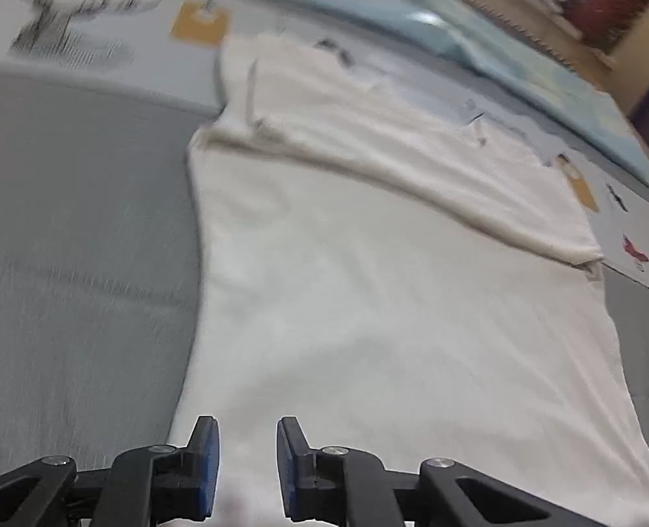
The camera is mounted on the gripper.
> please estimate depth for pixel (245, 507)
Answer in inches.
8.4
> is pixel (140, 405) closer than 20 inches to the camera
Yes
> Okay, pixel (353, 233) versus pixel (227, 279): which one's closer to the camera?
pixel (227, 279)
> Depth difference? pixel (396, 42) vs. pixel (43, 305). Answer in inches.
19.9
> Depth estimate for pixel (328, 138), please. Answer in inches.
17.5
